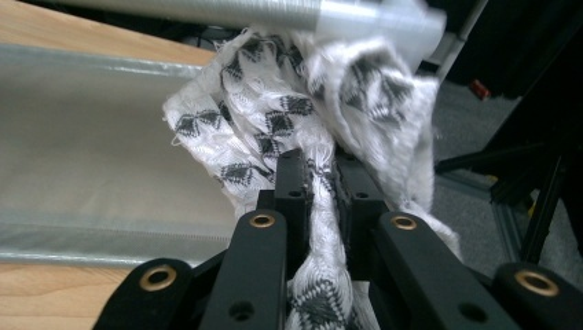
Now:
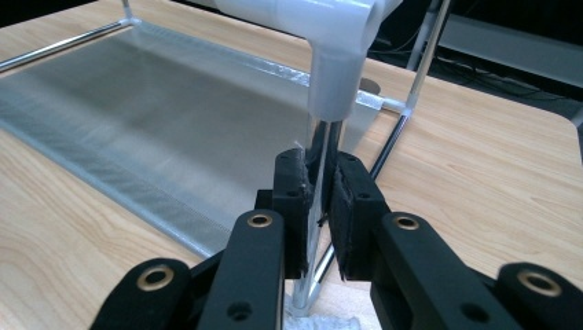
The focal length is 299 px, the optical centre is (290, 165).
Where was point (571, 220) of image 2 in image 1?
hidden
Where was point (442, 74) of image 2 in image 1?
hidden
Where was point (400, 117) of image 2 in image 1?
hidden
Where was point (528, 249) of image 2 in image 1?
hidden
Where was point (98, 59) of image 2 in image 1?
out of view
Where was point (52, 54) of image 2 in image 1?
out of view
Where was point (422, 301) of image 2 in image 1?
on the gripper
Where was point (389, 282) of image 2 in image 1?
on the gripper
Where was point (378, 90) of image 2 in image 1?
hidden
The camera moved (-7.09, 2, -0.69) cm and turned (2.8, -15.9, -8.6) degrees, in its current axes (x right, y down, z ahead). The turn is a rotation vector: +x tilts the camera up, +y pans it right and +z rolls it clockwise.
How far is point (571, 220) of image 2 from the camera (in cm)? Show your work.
In image 1: hidden, so can't triangulate
Depth by eye ~ 25.8 cm
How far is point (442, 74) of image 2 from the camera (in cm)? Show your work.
In image 1: hidden, so can't triangulate
Depth by eye ~ 171.0 cm
